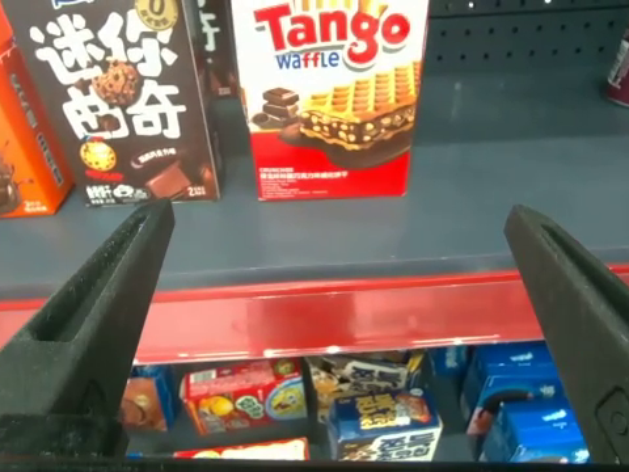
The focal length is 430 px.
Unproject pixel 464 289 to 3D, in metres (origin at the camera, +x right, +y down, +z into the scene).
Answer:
(0.080, 0.028, 0.233)

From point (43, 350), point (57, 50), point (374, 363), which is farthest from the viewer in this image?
point (374, 363)

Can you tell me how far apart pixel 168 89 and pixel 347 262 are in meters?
0.13

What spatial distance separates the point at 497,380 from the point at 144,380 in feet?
1.35

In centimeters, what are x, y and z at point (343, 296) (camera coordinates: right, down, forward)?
(1.5, 3.2, 23.0)

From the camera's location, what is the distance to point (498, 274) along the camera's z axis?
233 mm

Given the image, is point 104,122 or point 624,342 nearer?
point 624,342

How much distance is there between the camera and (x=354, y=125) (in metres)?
0.25

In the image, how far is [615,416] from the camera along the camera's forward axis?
3.21 inches

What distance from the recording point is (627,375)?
0.08 metres

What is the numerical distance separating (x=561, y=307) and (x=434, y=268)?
0.433 feet

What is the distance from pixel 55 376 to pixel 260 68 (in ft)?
0.63

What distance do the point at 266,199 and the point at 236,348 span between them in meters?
0.10

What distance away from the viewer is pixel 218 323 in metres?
0.23

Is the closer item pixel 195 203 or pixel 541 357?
pixel 195 203

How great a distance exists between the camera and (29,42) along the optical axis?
0.21m

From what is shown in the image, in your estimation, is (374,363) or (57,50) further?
(374,363)

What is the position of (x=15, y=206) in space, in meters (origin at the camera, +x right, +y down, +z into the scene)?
(-0.190, -0.019, 0.267)

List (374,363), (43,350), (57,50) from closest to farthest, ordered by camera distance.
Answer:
(43,350)
(57,50)
(374,363)

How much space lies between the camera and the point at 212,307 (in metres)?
0.23

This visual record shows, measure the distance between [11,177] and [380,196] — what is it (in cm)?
22.7

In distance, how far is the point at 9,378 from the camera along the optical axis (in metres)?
0.07

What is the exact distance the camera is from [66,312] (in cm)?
8.3
